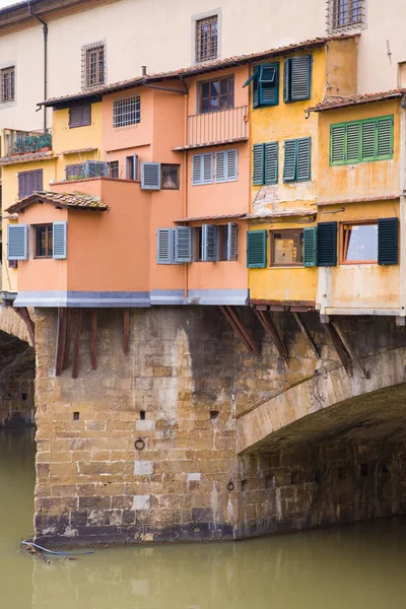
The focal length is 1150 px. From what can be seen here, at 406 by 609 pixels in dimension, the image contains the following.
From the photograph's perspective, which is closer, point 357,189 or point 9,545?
point 357,189

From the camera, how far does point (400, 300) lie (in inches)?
727

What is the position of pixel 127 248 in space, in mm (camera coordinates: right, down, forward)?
(-1474, -1098, 22422)

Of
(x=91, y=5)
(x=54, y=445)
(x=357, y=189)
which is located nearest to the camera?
(x=357, y=189)

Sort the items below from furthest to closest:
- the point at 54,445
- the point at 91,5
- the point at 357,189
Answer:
the point at 91,5
the point at 54,445
the point at 357,189

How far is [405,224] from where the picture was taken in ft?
60.3

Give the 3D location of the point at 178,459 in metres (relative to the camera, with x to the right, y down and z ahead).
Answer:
(-0.49, 3.05, 22.67)

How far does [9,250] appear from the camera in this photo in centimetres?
2305

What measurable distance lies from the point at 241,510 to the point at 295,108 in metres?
7.97

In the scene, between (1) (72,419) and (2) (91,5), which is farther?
(2) (91,5)

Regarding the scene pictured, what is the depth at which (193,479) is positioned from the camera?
22656 mm

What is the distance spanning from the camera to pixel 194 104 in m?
22.5

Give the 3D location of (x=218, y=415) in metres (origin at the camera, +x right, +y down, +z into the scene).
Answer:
(0.31, 2.21, 22.84)

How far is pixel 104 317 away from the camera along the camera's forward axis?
898 inches

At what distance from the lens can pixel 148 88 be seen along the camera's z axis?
2266 cm

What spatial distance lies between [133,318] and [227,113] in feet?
14.5

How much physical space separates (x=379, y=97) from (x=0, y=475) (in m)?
17.8

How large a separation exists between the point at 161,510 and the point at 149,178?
650 cm

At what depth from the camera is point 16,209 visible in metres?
22.9

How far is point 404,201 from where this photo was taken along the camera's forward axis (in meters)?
18.4

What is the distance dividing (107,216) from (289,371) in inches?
182

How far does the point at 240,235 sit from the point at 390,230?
12.9 ft
